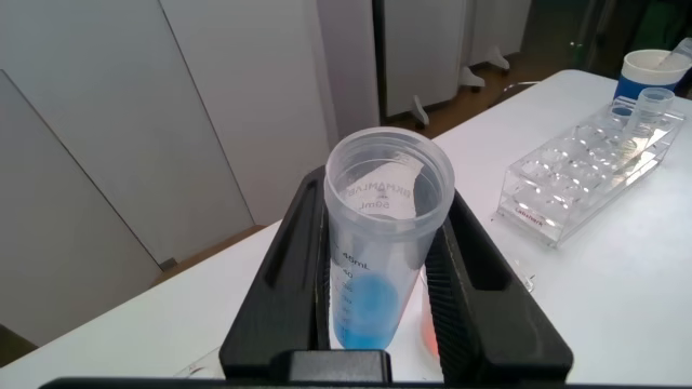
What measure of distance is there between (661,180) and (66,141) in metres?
1.31

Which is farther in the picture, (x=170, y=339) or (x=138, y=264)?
(x=138, y=264)

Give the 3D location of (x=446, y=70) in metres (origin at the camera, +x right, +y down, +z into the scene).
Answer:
(0.542, -0.624, 1.774)

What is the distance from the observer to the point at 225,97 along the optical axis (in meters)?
1.08

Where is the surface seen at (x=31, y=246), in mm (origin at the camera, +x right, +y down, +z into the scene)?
(-843, 147, 947)

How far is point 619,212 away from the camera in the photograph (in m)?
0.43

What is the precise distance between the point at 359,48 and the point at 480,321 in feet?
3.97

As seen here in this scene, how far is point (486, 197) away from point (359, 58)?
85.9 centimetres

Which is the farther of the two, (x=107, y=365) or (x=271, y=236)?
(x=271, y=236)

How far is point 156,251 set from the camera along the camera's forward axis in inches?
51.45

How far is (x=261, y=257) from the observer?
0.45 metres

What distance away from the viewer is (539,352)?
0.06 metres

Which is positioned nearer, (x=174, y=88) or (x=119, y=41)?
(x=119, y=41)

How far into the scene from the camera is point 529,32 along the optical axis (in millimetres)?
2381

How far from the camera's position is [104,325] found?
40.4 cm

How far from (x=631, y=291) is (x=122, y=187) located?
4.146ft

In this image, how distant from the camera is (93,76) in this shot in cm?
92.3

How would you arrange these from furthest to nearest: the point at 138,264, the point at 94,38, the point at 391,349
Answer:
the point at 138,264, the point at 94,38, the point at 391,349

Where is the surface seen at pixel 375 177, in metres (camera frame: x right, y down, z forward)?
(0.011, -0.005, 0.110)

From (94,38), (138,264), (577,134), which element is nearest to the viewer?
(577,134)

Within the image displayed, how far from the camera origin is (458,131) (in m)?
0.59

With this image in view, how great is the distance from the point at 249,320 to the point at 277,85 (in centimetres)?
101.5

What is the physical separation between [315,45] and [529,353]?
96.8 cm
